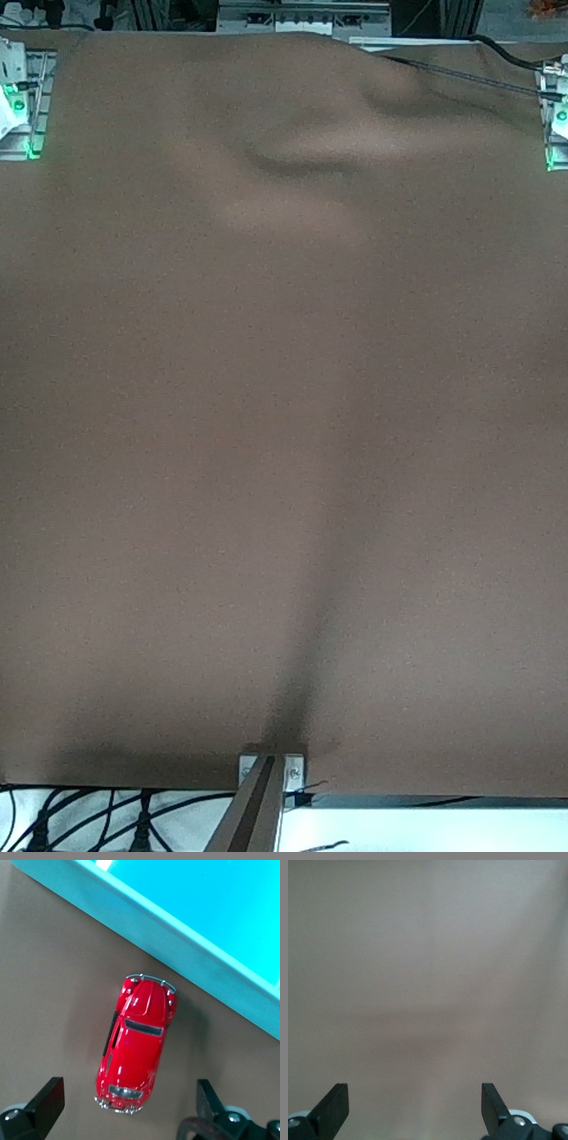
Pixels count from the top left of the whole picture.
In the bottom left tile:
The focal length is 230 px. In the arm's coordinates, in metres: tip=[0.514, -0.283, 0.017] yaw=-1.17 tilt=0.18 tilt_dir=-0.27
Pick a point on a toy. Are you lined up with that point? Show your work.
Toy: at (135, 1045)
Spot straight below the gripper: (131, 1082)
Gap right in the picture ≈ 0.002 m
Gap up in the picture ≈ 0.031 m
Picture right, in the arm's axes = (cos(yaw), sin(yaw)) = (cos(-1.17), sin(-1.17)) = (0.390, -0.921)
Picture up, in the arm's axes = (-sin(yaw), cos(yaw)) = (0.921, 0.390)
Move = gap right × picture right + gap up × picture up = 0.002 × (0.390, -0.921) + 0.031 × (0.921, 0.390) = (0.029, 0.010) m
New position = tip + move = (0.514, -0.283) + (0.029, 0.010) = (0.543, -0.273) m
Distance to move = √(0.029² + 0.010²) = 0.031 m
Lined up (within 0.02 m)? 0.031 ≥ 0.02, so no
